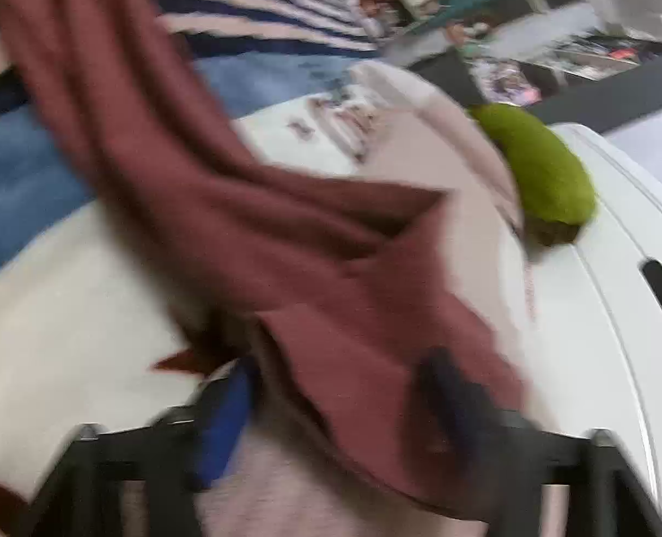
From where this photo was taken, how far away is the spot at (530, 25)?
74.5 in

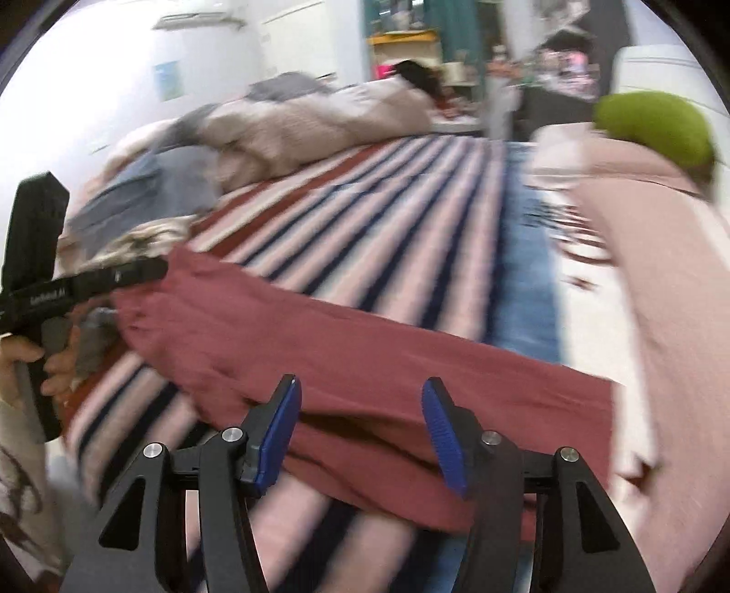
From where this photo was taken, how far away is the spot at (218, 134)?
23.1 in

